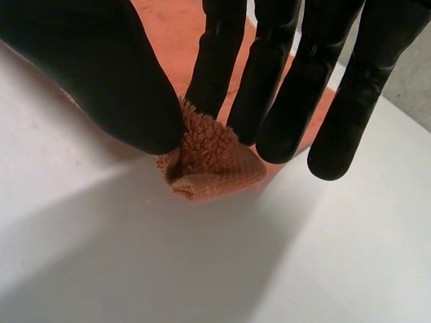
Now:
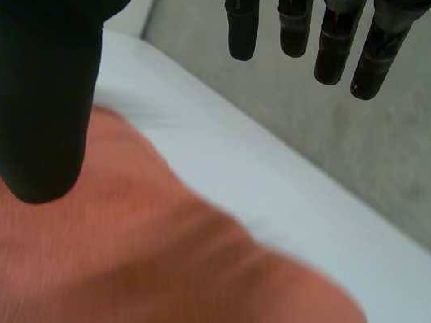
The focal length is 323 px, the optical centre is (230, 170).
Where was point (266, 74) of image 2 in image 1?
out of view
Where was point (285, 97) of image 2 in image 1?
out of view
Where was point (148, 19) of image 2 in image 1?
out of view
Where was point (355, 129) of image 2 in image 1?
out of view
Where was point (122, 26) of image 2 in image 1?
out of view
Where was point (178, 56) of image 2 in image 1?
out of view
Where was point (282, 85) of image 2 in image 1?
out of view
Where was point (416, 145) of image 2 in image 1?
out of view
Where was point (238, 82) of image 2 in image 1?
out of view
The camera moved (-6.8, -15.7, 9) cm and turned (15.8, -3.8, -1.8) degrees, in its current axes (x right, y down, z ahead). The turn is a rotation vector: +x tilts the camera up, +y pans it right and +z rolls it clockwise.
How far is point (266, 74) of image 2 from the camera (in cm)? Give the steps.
In image 1: out of view, so can't triangulate
Depth: about 69.4 cm
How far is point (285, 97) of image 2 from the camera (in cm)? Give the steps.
In image 1: out of view, so can't triangulate
Depth: about 67.4 cm
